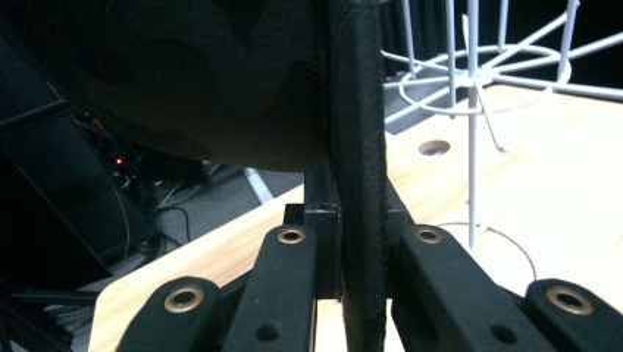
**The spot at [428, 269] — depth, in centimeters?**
6 cm from the camera.

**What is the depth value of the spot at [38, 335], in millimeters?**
It's roughly 1051 mm from the lens.

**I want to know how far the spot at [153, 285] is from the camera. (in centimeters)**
That's 42 cm.

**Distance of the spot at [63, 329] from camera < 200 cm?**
Yes

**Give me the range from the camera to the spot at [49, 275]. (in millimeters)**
About 1171 mm.

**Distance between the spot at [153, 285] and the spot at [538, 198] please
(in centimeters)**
It's about 50 cm.

